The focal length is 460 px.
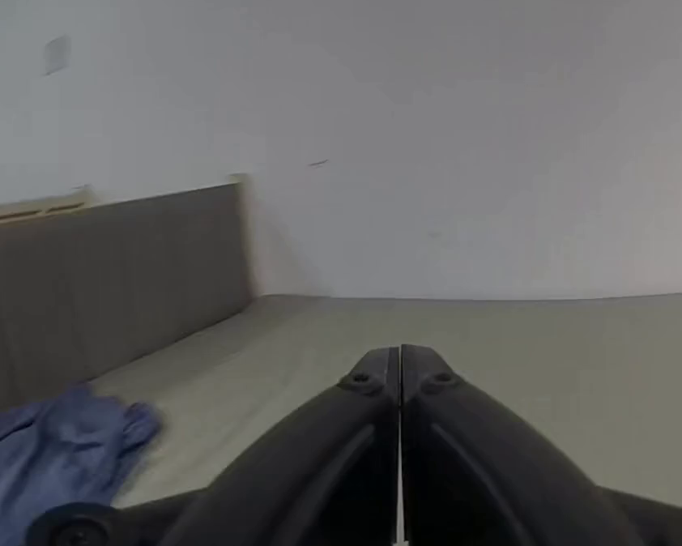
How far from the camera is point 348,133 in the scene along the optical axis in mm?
1210

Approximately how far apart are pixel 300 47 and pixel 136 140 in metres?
0.771

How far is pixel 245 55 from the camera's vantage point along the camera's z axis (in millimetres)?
1283

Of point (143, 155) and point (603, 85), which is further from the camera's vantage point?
point (143, 155)

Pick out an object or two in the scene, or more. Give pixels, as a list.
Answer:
- shirt (23, 467)

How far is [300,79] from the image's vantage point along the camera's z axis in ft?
4.024

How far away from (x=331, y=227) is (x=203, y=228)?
0.360 meters

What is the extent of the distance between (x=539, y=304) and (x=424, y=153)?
19.06 inches

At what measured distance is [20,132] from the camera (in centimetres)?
196.9

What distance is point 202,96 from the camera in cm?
139.4

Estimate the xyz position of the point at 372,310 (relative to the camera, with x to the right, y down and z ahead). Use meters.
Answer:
(0.083, 0.100, 1.217)

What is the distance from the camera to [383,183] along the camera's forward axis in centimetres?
120.8

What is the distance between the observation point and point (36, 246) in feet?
2.628

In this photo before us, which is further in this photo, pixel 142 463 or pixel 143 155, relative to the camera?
pixel 143 155

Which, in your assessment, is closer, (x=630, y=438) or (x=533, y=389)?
(x=630, y=438)

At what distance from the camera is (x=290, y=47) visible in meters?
1.211

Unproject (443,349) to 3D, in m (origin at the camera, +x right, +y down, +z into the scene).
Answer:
(0.204, 0.160, 0.922)

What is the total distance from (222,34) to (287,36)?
0.255 meters
